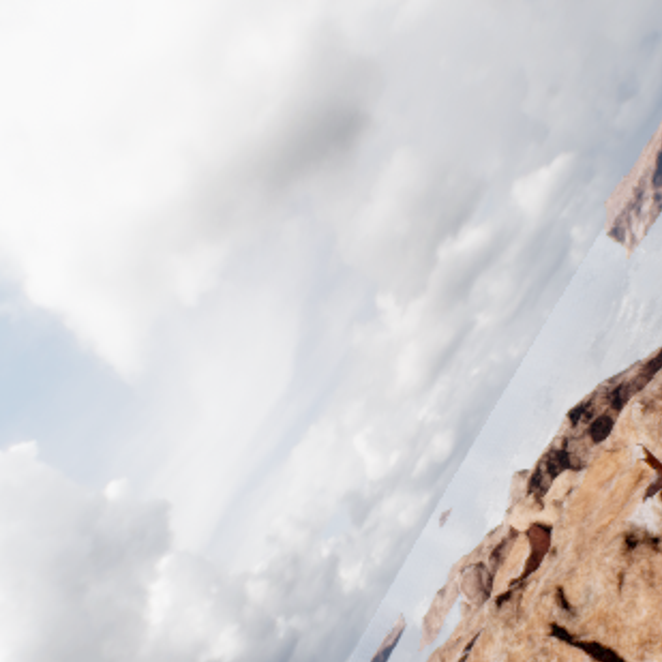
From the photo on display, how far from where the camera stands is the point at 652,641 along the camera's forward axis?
35228 mm

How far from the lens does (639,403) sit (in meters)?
71.9

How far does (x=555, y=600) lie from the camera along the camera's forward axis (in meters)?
46.7

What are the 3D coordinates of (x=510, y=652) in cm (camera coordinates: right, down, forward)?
(1367, 2426, 4743)

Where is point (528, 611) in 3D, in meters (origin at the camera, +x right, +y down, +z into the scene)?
(15.56, 22.04, 49.64)

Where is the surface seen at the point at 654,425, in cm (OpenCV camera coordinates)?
(3507, 1039, 7009)

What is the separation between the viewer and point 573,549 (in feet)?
175

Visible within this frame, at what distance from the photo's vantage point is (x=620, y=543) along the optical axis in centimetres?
4085

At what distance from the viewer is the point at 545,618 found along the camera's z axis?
46.6m

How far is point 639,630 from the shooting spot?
120 feet

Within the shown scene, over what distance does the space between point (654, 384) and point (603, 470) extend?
838 inches

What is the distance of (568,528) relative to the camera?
188 ft

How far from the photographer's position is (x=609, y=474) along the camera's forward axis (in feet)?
183
